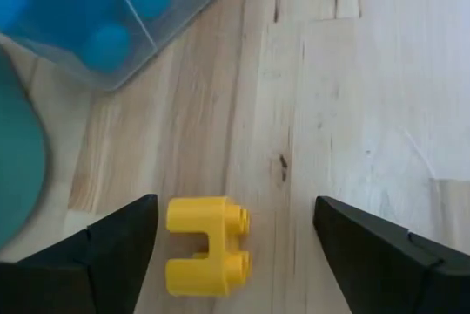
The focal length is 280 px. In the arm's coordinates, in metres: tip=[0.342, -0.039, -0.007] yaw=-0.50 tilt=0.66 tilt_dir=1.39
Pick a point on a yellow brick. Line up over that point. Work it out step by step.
Yellow brick: at (205, 255)
Where the gripper would land: (239, 206)
Gap right in the picture ≈ -0.010 m
Gap up in the picture ≈ -0.017 m
Picture right, in the arm's axes = (cos(yaw), sin(yaw)) = (cos(-0.50), sin(-0.50)) = (0.878, -0.479)
Picture up, in the arm's axes = (-sin(yaw), cos(yaw)) = (0.479, 0.878)
Move = gap right × picture right + gap up × picture up = -0.010 × (0.878, -0.479) + (-0.017) × (0.479, 0.878) = (-0.017, -0.010) m
Target = tip + move = (0.342, -0.039) + (-0.017, -0.010) = (0.325, -0.049) m
Length of the move = √((-0.017)² + (-0.010)²) = 0.01972 m
Lined up to begin with (within 0.02 m)? 0.01972 < 0.02, so yes
